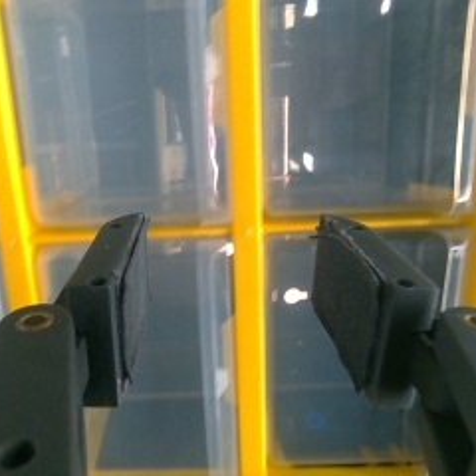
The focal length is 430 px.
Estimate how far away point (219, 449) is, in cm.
19.6
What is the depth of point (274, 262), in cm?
17.8
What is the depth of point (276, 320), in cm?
18.4
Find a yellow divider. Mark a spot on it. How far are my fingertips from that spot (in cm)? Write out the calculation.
Where the fingertips would meet: pixel (231, 271), depth ~ 11.2 cm
Yellow divider: pixel (244, 248), depth ~ 17.3 cm
Ahead = object depth - fingertip depth = 17.3 - 11.2 = 6.1 cm
Right of the fingertips ~ 1.0 cm
Down from the fingertips ~ -0.4 cm
Total distance = sqrt(ahead**2 + right**2 + down**2) = sqrt(6.1**2 + 1.0**2 + (-0.4)**2) = 6.2 cm
